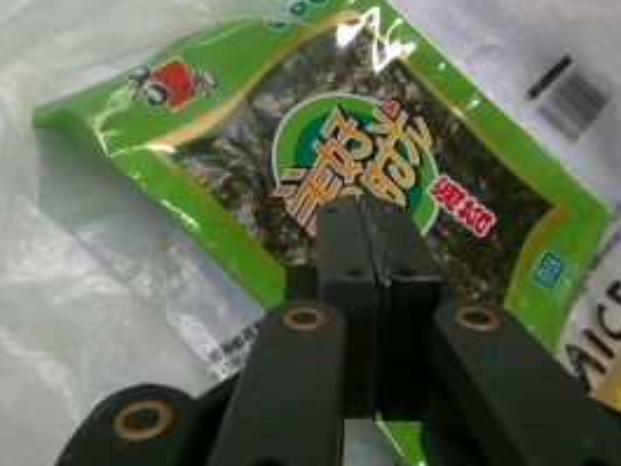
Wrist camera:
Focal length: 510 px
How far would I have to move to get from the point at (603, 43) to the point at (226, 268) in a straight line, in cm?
about 17.9 cm
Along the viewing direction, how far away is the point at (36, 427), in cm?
about 11.5 cm
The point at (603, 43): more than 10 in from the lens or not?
nope
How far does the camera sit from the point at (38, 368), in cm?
about 11.9 cm
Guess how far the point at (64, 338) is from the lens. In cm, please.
about 12.2 cm
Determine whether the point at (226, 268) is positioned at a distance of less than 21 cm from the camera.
yep
